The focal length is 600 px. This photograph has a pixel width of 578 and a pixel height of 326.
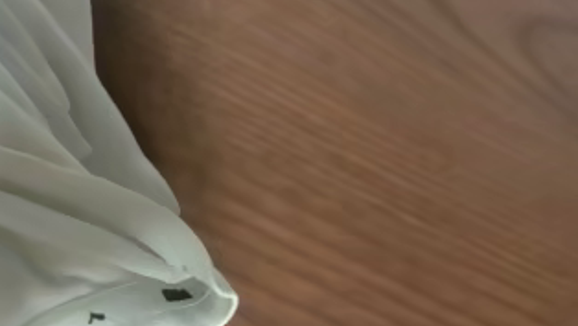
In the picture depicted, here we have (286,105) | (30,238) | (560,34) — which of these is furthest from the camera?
(560,34)

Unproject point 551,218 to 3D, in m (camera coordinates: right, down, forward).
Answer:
(0.166, 0.036, 0.398)

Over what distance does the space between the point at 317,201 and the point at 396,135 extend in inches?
2.75

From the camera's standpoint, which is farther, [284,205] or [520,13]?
[520,13]

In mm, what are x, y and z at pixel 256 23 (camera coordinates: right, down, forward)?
(-17, -71, 314)

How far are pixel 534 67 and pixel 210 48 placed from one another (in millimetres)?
242

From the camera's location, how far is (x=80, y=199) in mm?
149

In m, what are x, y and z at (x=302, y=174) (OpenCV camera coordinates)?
(0.006, 0.006, 0.305)

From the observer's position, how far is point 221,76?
295 mm

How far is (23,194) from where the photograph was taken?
139 mm

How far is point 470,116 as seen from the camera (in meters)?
0.381

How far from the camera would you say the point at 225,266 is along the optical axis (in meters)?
0.269

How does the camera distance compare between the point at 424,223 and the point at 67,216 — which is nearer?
the point at 67,216

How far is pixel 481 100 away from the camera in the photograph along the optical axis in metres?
0.391

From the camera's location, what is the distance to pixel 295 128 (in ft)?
1.016

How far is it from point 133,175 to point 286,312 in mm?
132

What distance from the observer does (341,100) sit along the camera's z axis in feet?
1.085

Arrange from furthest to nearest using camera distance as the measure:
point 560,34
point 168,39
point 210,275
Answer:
1. point 560,34
2. point 168,39
3. point 210,275

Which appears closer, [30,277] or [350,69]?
[30,277]

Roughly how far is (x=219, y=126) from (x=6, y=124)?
0.154 m

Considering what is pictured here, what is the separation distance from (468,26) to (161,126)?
227 millimetres

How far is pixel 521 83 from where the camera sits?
41.6 cm
